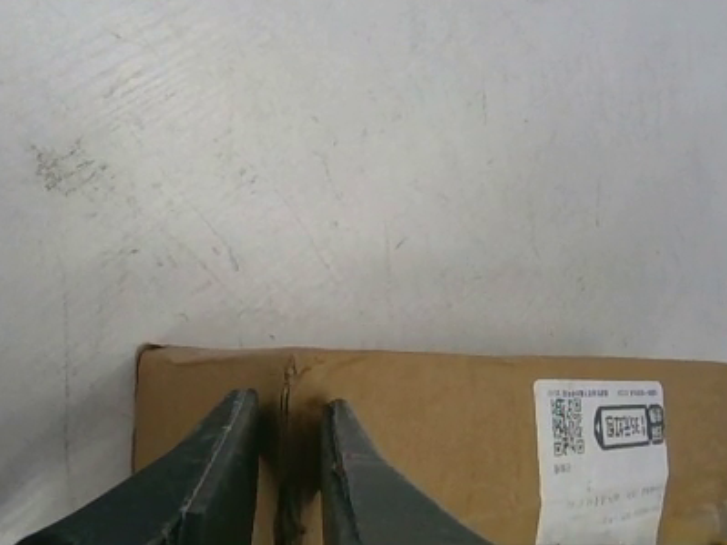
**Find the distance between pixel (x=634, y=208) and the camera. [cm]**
40.2 cm

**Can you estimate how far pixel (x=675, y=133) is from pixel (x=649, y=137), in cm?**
3.4 cm

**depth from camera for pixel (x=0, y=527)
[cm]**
16.3 cm

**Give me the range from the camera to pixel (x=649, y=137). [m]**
0.418 m

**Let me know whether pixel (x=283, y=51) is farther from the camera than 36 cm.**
No

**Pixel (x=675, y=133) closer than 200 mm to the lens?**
No

